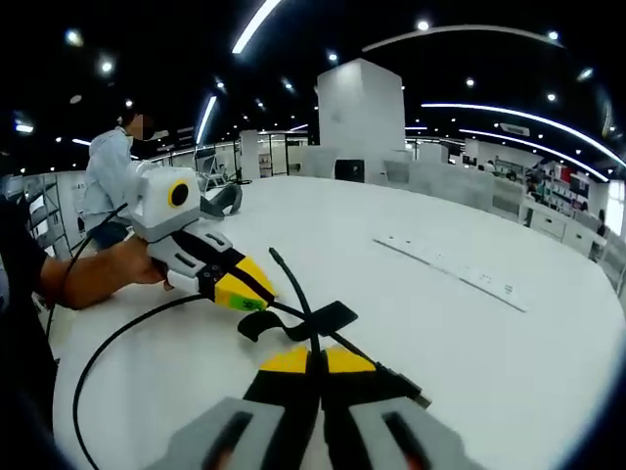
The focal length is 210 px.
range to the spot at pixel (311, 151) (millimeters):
1658
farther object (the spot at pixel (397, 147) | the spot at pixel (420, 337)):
spot at pixel (397, 147)
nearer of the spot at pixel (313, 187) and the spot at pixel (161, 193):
spot at pixel (161, 193)
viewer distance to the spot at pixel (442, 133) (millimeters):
5053
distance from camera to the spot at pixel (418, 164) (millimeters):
904
